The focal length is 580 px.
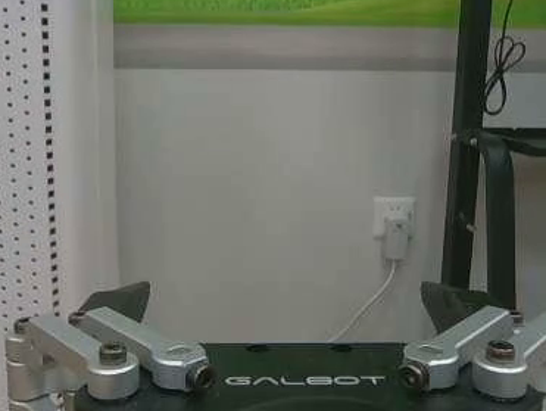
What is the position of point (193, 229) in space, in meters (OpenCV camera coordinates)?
(-0.160, 0.046, 1.165)

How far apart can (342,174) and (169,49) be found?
0.416m

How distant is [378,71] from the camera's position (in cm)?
112.1

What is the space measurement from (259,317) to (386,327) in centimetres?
27.0

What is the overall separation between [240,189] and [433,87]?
43.0 centimetres

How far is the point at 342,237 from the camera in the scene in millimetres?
1199

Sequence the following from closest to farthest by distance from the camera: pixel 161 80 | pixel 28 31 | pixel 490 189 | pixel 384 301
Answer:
1. pixel 28 31
2. pixel 490 189
3. pixel 161 80
4. pixel 384 301

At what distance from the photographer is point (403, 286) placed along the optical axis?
123.7 centimetres

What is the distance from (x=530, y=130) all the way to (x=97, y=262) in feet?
2.650

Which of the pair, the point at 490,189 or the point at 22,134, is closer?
the point at 22,134

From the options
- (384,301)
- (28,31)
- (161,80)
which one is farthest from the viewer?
(384,301)

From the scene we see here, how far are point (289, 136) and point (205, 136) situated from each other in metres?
0.164

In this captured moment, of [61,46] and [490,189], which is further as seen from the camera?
[490,189]

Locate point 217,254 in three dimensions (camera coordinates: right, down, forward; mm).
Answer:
(-114, 97, 1183)

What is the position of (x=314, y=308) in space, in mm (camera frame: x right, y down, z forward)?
(84, 212, 1231)

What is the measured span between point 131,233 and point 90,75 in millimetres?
543

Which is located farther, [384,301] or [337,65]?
[384,301]

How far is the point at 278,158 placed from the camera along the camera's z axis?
1.146 meters

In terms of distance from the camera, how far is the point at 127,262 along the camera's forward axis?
3.834 ft

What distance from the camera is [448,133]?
3.817 feet

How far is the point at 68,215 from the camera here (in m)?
0.626

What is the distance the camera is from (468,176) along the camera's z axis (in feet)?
3.427

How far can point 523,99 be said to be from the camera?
45.67 inches
